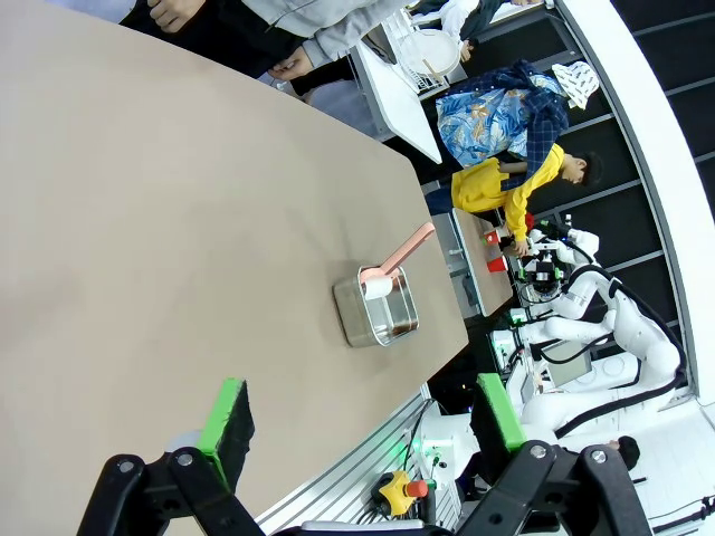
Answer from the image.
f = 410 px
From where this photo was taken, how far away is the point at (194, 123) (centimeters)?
46.2 centimeters
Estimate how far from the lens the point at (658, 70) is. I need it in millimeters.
3177 millimeters
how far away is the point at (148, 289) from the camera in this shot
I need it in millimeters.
348 millimeters
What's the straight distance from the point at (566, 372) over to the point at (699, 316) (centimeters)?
212.0 centimeters
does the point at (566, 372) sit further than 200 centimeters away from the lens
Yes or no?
yes
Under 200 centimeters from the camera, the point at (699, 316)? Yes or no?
no
